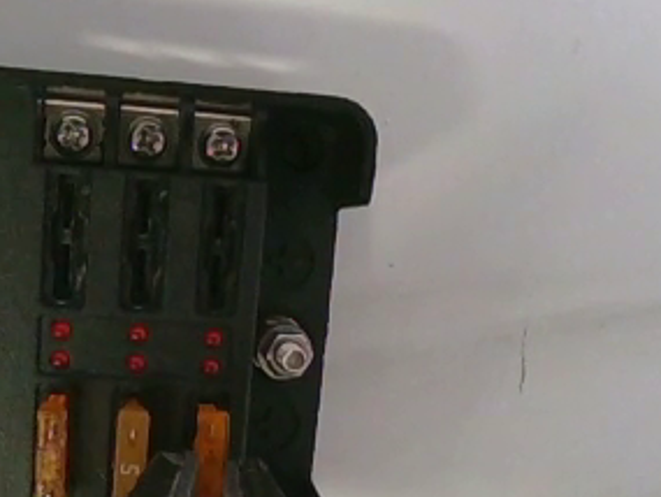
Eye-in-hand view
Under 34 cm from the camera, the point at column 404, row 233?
Yes.

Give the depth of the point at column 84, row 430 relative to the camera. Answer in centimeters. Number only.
14.7

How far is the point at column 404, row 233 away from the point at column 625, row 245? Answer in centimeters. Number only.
4.6

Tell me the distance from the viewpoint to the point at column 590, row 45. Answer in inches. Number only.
7.4

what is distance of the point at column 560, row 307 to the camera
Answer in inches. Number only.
7.5

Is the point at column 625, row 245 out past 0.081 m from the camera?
Yes.

